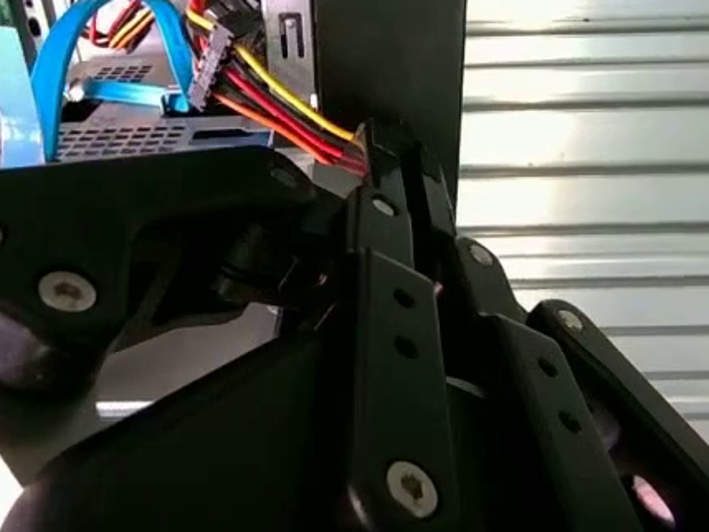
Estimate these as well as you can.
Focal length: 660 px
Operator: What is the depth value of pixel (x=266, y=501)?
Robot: It's about 6.7 cm away.
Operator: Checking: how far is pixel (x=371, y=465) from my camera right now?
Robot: Around 6.7 cm.
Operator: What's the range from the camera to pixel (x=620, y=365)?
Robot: That's 11.7 cm.
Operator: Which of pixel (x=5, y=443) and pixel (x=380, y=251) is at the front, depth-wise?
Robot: It's pixel (x=5, y=443).
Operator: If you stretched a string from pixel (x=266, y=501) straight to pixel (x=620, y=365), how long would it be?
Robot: Close to 7.5 cm.
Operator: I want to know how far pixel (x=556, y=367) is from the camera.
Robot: 9.8 cm or so.
